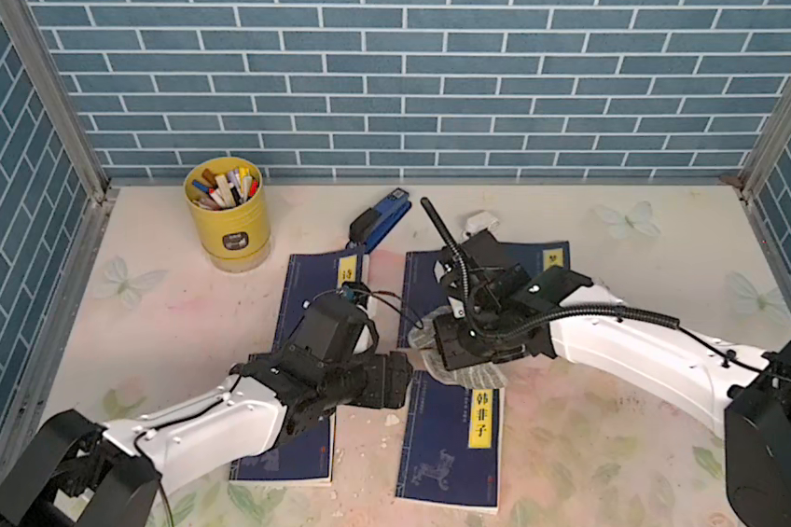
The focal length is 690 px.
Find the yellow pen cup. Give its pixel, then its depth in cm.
(230, 215), 100.4 cm
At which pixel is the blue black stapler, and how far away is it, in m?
(367, 229), 1.108 m
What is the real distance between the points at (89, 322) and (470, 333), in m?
0.618
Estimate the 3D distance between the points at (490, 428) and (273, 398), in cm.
37.7
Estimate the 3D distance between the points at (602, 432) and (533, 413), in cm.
9.5
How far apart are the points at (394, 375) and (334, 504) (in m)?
0.197
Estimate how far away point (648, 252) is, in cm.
114.7
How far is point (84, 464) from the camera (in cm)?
49.2
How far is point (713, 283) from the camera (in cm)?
110.3
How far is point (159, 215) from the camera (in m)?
1.192
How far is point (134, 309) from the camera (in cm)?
106.4
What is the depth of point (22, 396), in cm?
101.9
